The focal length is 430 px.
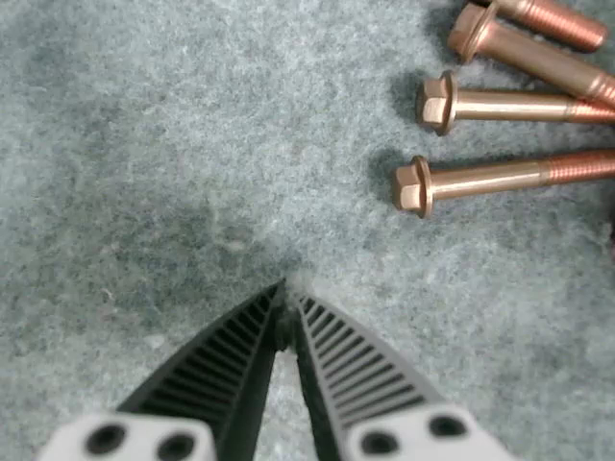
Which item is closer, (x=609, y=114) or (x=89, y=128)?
(x=609, y=114)

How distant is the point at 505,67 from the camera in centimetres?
14.3

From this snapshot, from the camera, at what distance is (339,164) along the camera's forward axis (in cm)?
14.8

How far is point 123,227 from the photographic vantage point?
6.07 inches

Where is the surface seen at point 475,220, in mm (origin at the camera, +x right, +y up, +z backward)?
(56, 3, -144)

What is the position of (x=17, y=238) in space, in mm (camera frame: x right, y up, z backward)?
(-104, -3, -158)

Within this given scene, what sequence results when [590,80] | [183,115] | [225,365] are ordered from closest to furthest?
[225,365], [590,80], [183,115]

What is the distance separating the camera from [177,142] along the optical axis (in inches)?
6.02

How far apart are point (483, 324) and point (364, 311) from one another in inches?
1.53

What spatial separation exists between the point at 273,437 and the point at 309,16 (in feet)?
0.476

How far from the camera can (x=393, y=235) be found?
0.146 metres

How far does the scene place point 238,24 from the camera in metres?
0.151

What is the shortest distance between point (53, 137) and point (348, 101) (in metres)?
0.106

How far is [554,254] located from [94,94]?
0.167 m

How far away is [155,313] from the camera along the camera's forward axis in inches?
6.02

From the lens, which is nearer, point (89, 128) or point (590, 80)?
point (590, 80)

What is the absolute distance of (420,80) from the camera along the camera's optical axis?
14.6cm

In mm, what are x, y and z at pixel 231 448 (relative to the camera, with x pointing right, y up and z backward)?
(-14, -39, -79)

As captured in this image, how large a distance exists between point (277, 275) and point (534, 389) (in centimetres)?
9.2

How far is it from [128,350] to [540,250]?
0.144 m

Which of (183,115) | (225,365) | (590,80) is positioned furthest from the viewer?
(183,115)

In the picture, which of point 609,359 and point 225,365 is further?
point 609,359

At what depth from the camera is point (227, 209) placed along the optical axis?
151 mm
